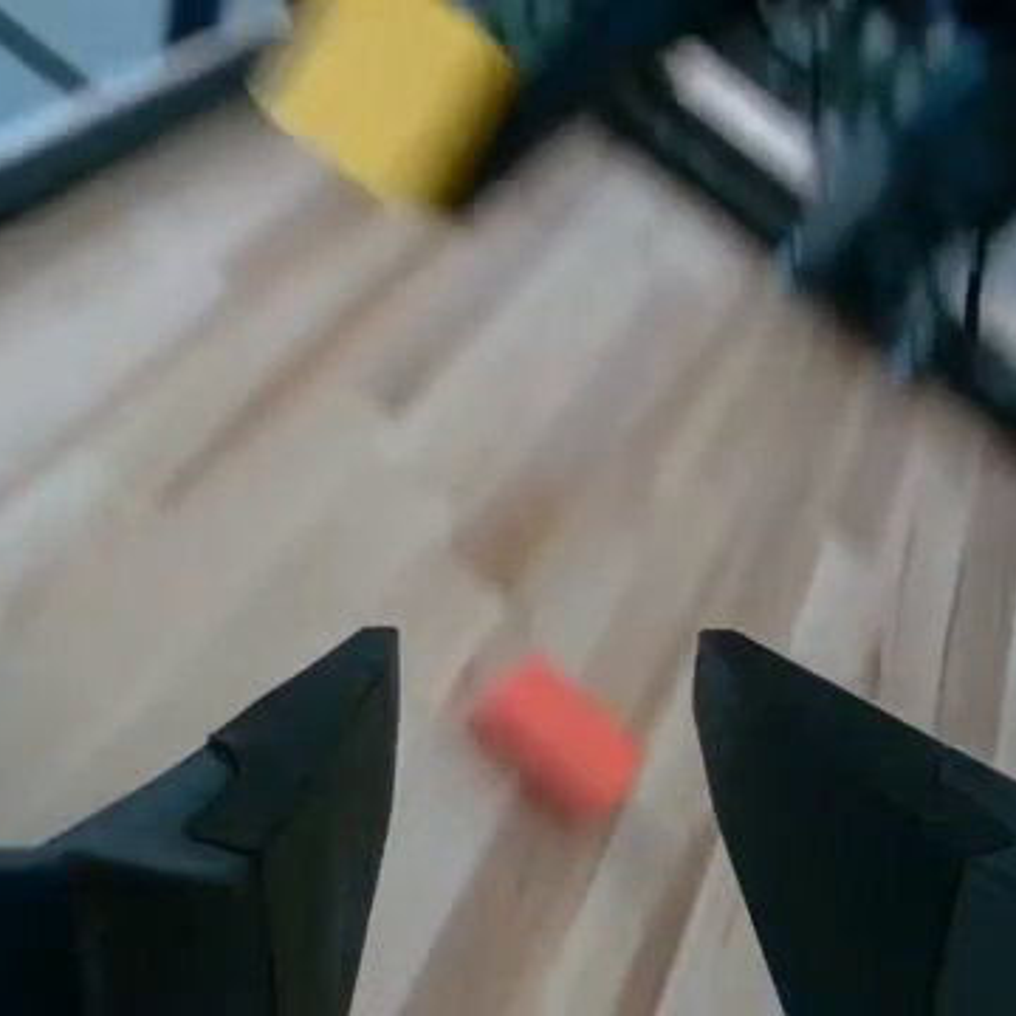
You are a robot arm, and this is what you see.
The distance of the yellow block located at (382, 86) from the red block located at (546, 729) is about 0.261 m.
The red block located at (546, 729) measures 0.043 m across.
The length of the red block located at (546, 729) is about 0.066 m.
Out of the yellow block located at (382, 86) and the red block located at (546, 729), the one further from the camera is the red block.
